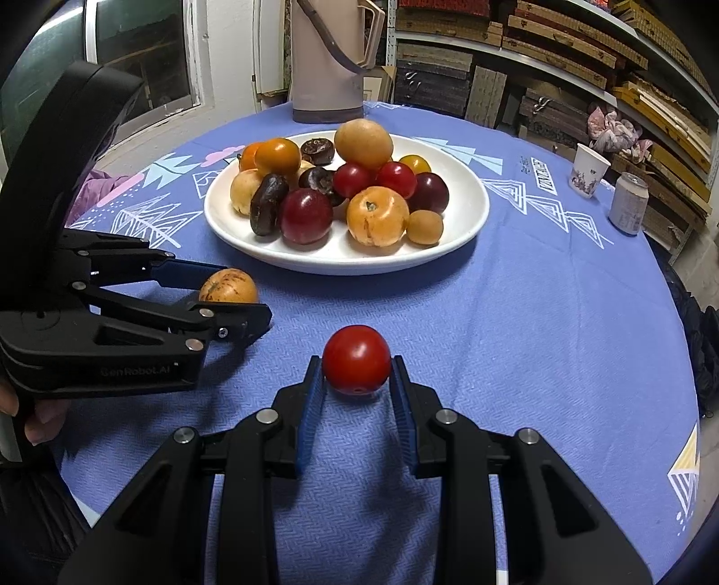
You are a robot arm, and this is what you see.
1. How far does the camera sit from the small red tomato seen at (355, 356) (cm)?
10.7 centimeters
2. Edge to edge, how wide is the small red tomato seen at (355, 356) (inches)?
1.1 inches
